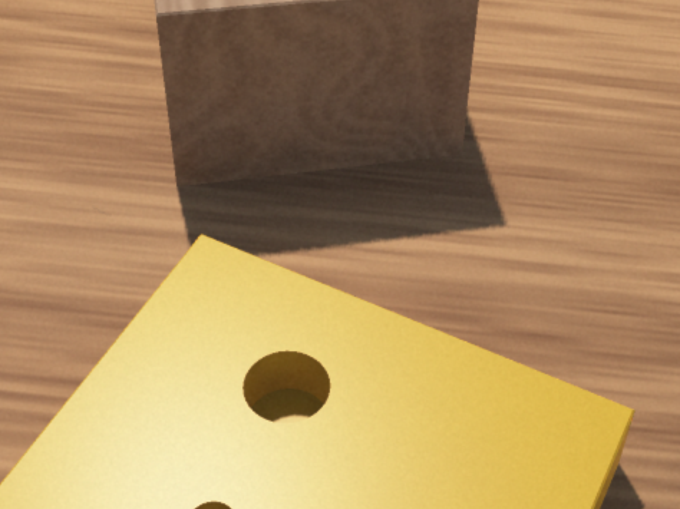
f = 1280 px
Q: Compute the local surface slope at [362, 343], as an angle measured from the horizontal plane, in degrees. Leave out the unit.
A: 0
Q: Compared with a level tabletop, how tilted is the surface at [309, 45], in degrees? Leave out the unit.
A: 90
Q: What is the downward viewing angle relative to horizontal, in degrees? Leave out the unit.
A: 49
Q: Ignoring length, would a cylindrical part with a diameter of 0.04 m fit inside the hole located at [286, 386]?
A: Nope.
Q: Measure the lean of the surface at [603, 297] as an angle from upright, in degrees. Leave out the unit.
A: 90
